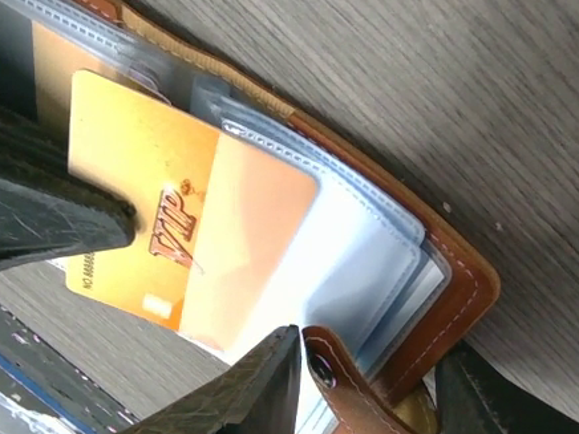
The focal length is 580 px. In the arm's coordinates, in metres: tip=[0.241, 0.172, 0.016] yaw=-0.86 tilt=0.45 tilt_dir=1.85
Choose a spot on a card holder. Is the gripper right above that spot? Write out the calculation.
Card holder: pixel (381, 405)
Going straight down, the gripper lands at: (365, 342)
Gap right in the picture ~ 0.012 m
Gap up in the picture ~ 0.004 m
Picture right, in the arm's axes = (cos(yaw), sin(yaw)) = (cos(-0.86), sin(-0.86)) = (0.652, -0.758)
Picture up, in the arm's axes = (-sin(yaw), cos(yaw)) = (0.758, 0.652)
Move = gap right * picture right + gap up * picture up = 0.012 * (0.652, -0.758) + 0.004 * (0.758, 0.652) = (0.011, -0.006) m
New position = tip + move = (0.241, 0.172) + (0.011, -0.006) = (0.252, 0.166) m
Distance to move = sqrt(0.011**2 + (-0.006)**2) = 0.013 m
Lined up (within 0.02 m)? 0.013 < 0.02, so yes
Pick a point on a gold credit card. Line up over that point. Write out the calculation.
Gold credit card: pixel (142, 146)
Going straight down, the gripper lands at: (365, 342)
Gap right in the picture ~ -0.053 m
Gap up in the picture ~ 0.047 m
Picture right, in the arm's axes = (cos(yaw), sin(yaw)) = (cos(-0.86), sin(-0.86)) = (0.652, -0.758)
Picture up, in the arm's axes = (-sin(yaw), cos(yaw)) = (0.758, 0.652)
Move = gap right * picture right + gap up * picture up = -0.053 * (0.652, -0.758) + 0.047 * (0.758, 0.652) = (0.001, 0.071) m
New position = tip + move = (0.241, 0.172) + (0.001, 0.071) = (0.242, 0.243) m
Distance to move = sqrt(0.001**2 + 0.071**2) = 0.071 m
Lined up before the move (within 0.02 m)? 0.071 >= 0.02, so no
